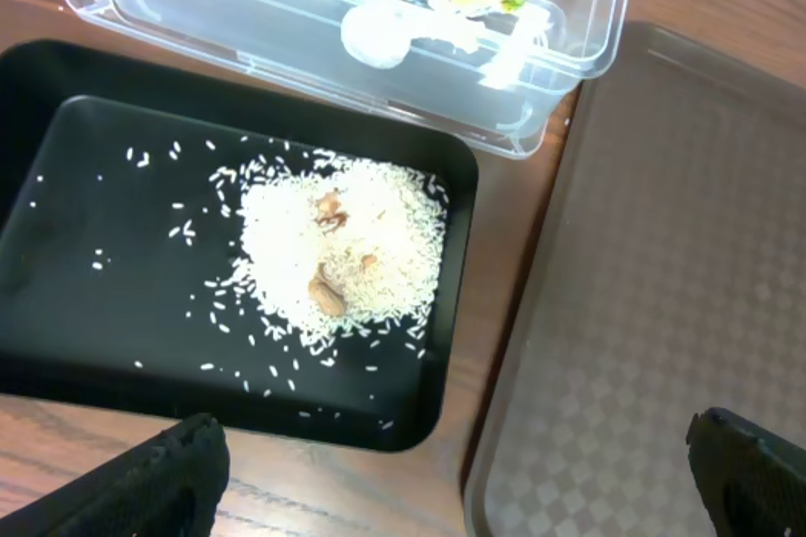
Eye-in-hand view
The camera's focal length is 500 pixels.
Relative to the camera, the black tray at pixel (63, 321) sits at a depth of 28 centimetres.
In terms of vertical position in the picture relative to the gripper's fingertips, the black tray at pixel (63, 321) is further up.
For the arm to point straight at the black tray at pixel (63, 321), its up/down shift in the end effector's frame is 8 centimetres down.
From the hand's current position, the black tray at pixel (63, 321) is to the left.
